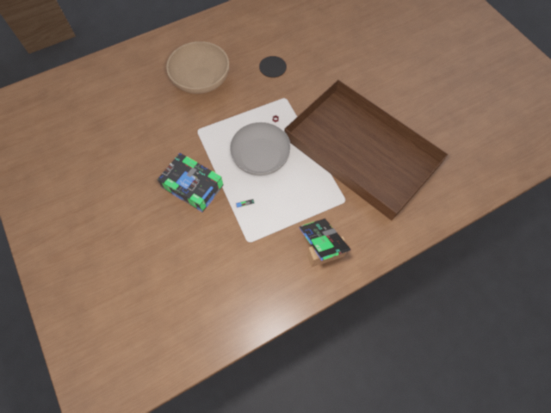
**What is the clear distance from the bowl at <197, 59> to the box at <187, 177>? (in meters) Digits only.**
0.214

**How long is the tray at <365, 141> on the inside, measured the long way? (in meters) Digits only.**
0.384

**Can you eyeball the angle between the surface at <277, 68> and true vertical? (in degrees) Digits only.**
90

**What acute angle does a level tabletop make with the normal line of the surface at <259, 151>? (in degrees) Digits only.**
90

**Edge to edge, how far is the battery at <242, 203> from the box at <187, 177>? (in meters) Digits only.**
0.061

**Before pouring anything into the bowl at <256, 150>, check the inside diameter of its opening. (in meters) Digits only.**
0.166

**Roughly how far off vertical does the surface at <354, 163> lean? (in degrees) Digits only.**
90

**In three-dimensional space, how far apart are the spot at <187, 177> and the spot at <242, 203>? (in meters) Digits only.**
0.161

